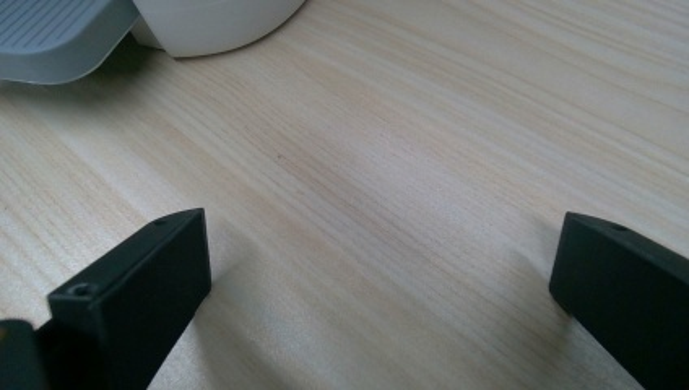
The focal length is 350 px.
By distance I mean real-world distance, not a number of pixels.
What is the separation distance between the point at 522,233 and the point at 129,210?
0.12m

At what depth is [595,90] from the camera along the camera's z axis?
13.2 cm

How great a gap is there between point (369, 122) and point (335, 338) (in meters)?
0.07

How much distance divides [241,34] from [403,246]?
3.97 inches

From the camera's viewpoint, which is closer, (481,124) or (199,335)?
(199,335)

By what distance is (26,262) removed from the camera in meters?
0.11

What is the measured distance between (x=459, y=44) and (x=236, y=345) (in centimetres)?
13.7

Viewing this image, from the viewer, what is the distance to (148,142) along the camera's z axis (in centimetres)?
12.6

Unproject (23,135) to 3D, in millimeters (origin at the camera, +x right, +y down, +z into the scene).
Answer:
(-117, -22, 128)

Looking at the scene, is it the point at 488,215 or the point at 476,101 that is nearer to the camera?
the point at 488,215

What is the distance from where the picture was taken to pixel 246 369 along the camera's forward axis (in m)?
0.09

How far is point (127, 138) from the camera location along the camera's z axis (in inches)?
4.98

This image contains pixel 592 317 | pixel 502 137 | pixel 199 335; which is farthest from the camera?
pixel 502 137

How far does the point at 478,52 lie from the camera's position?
142 mm

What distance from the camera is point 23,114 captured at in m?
0.13

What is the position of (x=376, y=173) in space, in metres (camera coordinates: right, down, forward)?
(0.011, -0.007, 0.118)

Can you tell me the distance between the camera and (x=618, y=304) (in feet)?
0.22
